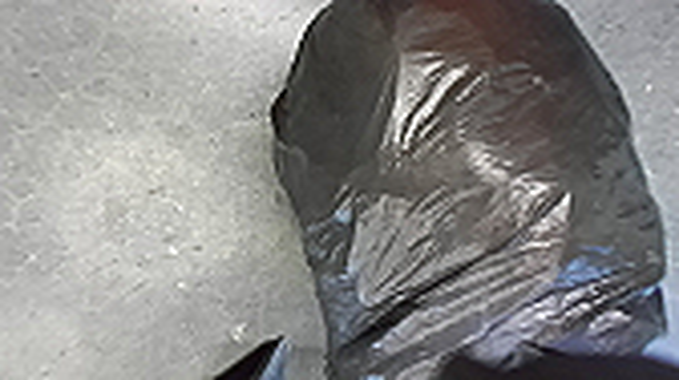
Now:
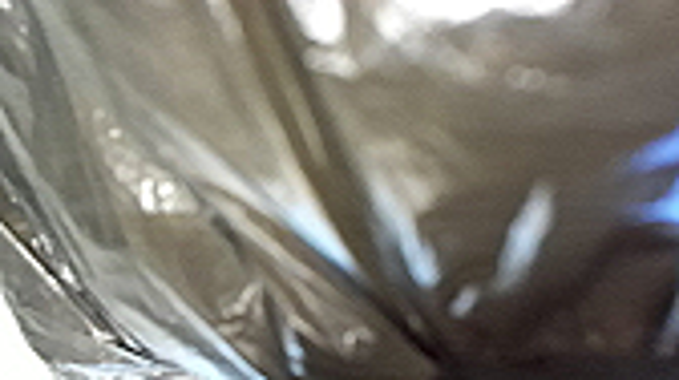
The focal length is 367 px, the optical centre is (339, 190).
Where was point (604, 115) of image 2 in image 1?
out of view
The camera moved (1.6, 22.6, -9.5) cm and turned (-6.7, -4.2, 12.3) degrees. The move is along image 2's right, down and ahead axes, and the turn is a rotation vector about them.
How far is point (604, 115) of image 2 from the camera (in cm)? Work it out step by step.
Same point in image 1: out of view, so can't triangulate
Depth ≈ 6.9 cm
